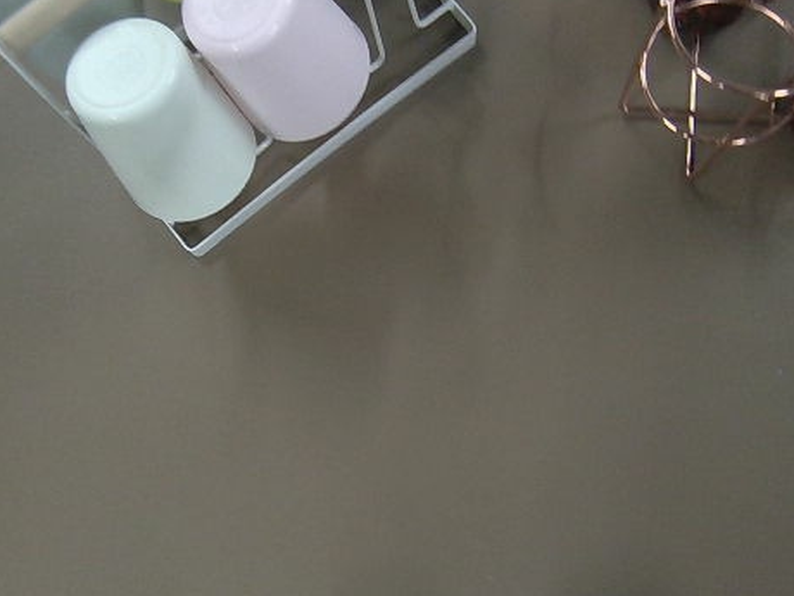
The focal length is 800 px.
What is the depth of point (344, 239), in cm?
53.1
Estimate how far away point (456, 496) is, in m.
0.488
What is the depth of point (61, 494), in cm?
52.3
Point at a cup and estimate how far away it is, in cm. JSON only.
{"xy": [171, 135], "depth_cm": 39.2}
